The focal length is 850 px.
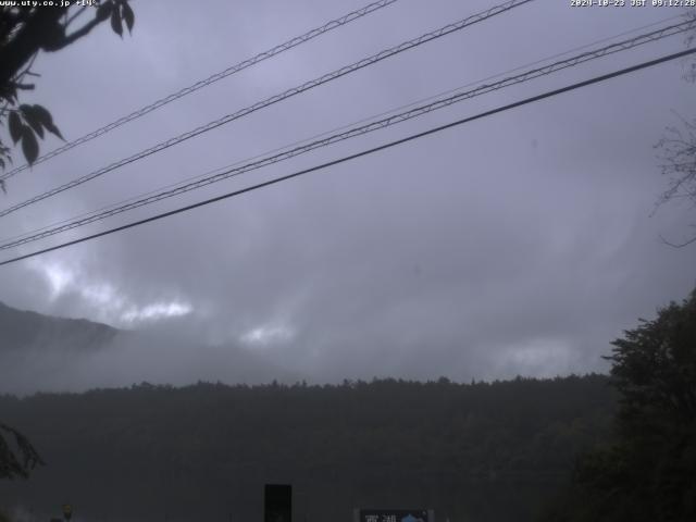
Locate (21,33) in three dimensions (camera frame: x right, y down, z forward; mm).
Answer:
(-1265, -882, 3285)

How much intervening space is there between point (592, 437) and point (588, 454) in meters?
54.0

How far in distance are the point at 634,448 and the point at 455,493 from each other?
44.7 meters

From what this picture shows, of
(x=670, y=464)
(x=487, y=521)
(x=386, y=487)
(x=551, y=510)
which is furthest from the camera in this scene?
(x=386, y=487)

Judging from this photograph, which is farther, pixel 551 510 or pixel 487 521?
pixel 487 521

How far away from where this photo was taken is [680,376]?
2341 centimetres

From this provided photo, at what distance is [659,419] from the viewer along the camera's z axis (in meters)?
22.3

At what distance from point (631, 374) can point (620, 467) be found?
4.27 meters

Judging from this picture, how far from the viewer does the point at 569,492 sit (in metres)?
28.0

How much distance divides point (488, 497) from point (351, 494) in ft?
33.7

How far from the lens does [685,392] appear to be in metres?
23.7

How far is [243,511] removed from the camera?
46.1 m

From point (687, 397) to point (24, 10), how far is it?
2349 centimetres

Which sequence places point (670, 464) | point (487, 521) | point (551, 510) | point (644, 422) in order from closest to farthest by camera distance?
point (670, 464) < point (644, 422) < point (551, 510) < point (487, 521)

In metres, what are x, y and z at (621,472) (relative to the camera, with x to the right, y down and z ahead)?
(7.11, 5.50, 22.08)

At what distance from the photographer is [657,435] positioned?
2102 centimetres

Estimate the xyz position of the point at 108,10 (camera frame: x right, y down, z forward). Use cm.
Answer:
(-104, -108, 367)

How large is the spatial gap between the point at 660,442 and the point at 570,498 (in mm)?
7071

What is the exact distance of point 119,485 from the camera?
75.3m

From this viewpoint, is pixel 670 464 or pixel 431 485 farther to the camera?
pixel 431 485

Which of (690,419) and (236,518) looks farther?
(236,518)

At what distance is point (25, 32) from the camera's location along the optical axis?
3.28 meters

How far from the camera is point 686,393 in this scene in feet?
77.7
